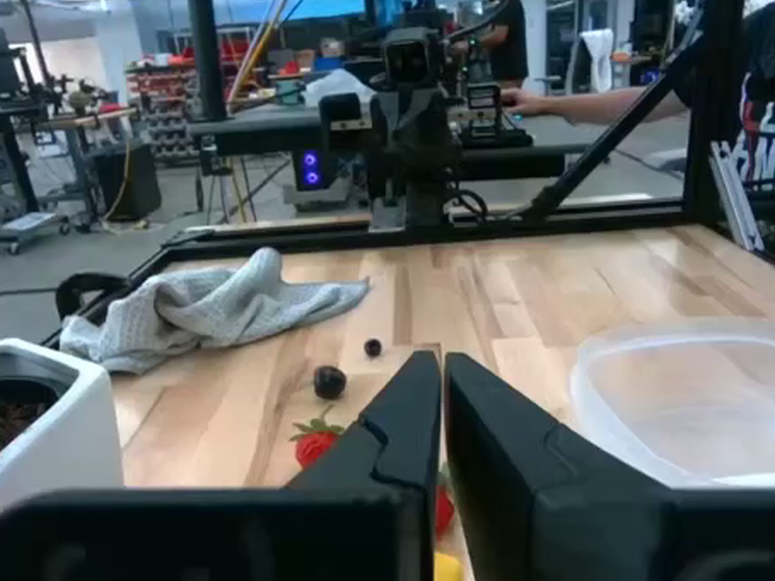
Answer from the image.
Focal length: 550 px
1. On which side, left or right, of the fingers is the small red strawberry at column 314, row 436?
left
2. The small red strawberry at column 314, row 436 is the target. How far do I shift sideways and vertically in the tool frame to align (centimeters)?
6.2 left, then 17.3 down
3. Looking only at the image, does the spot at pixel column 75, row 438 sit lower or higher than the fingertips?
lower
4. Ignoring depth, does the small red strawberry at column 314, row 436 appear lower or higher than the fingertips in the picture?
lower
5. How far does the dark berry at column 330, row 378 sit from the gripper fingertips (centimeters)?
33.5
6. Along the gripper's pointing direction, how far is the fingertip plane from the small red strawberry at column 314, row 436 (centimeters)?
21.8
